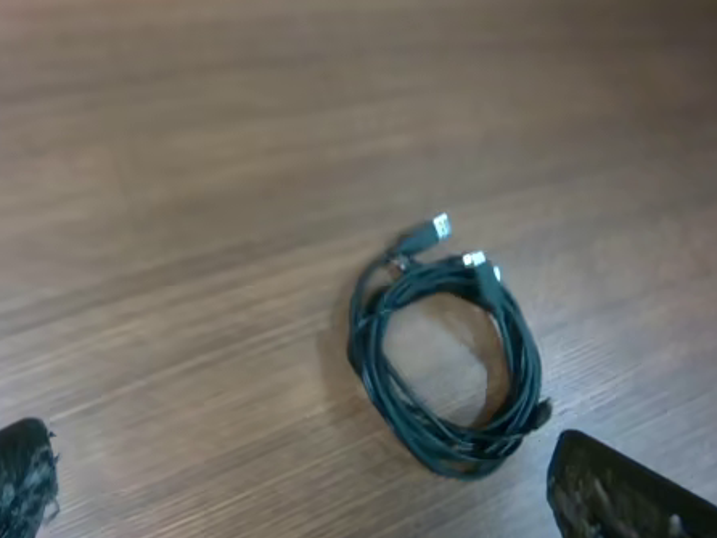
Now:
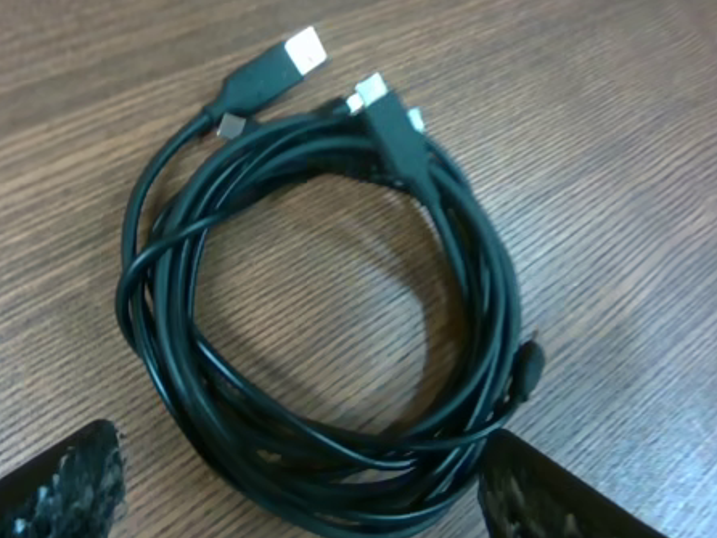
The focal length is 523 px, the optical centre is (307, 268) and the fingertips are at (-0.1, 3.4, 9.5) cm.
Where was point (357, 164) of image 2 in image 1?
[465, 292]
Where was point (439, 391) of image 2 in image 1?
[494, 413]
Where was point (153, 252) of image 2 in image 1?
[370, 319]
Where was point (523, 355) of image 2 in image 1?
[539, 407]
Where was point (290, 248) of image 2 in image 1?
[421, 327]
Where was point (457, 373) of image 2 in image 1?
[504, 406]
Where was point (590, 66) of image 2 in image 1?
[604, 255]
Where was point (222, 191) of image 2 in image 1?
[401, 295]
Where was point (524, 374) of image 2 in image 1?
[540, 416]
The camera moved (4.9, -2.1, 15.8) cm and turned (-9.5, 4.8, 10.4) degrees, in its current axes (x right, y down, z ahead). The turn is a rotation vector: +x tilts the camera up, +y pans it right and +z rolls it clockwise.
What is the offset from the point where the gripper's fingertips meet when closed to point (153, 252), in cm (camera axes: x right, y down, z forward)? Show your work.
In image 1: (370, 319)
Lens distortion: small
Corrected for the turn = (370, 319) rotated by (9.5, -4.8, -10.4) degrees = (326, 224)
Shift in x = 326 - 153 = 173 px
Pixels from centre = 326 - 307 = 19 px
Depth = (focal length · move right - pixels from centre · move ahead) / shift = (523 · 4.9 - 19 · 15.8) / 173 = (2562.7 - 300.2) / 173 = 2262.5 / 173 = 13.1 cm
Right of the camera = (x - centre x) · depth / focal length = (153 - 307) · 13.1 / 523 = -3.9 cm
Down from the camera = (y - centre y) · depth / focal length = (252 - 268) · 13.1 / 523 = -0.4 cm
From the fingertips = (right, down, depth) - fingertips = (-3.9, -0.4, 13.1) - (-0.1, 3.4, 9.5) = (-3.8, -3.8, 3.6) cm
Would closing now pinch that exact spot? no
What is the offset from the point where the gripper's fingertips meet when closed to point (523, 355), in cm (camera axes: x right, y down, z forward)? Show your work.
In image 1: (539, 407)
Lens distortion: small
Corrected for the turn = (539, 407) rotated by (9.5, -4.8, -10.4) degrees = (496, 277)
Shift in y = 277 - 355 = -78 px
Pixels from centre = 277 - 268 = 9 px
Depth = (focal length · move down - pixels from centre · move ahead) / shift = (523 · (-2.1) - 9 · 15.8) / (-78) = (-1098.3 - 142.2) / (-78) = -1240.5 / (-78) = 15.9 cm
Right of the camera = (x - centre x) · depth / focal length = (523 - 307) · 15.9 / 523 = 6.6 cm
Down from the camera = (y - centre y) · depth / focal length = (355 - 268) · 15.9 / 523 = 2.6 cm
From the fingertips = (right, down, depth) - fingertips = (6.6, 2.6, 15.9) - (-0.1, 3.4, 9.5) = (6.7, -0.8, 6.4) cm
Would closing now pinch that exact spot? no
